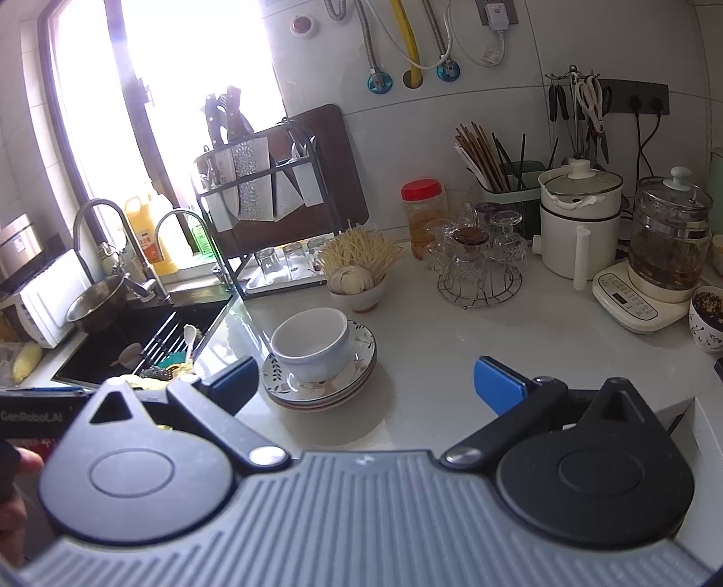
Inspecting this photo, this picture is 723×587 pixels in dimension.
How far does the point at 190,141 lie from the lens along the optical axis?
2.928ft

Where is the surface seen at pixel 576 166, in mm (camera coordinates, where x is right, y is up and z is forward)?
(389, 203, 501)

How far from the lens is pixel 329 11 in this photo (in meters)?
0.560

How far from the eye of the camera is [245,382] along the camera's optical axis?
0.112 meters

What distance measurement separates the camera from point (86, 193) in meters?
1.030

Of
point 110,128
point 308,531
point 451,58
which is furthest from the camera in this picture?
point 110,128

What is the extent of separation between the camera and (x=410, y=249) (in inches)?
32.71

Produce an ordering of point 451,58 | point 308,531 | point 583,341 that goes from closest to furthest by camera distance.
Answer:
point 308,531, point 583,341, point 451,58

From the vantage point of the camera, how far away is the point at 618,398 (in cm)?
6.8

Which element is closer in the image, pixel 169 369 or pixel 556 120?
pixel 556 120

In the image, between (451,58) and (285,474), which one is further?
(451,58)

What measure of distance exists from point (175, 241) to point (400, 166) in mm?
795

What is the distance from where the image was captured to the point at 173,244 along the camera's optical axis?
100.2cm

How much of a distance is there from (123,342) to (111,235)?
0.474m

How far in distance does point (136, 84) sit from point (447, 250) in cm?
111.4

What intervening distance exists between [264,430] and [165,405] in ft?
1.431

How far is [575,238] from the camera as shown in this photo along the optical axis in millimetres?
513

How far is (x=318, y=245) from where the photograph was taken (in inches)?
30.88

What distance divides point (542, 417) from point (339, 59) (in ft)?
2.591

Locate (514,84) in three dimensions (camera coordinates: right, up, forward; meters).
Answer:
(0.342, 0.444, 0.622)

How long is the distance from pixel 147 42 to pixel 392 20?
0.797 metres

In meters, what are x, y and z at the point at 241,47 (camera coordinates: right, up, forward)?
(-0.330, 0.608, 0.685)
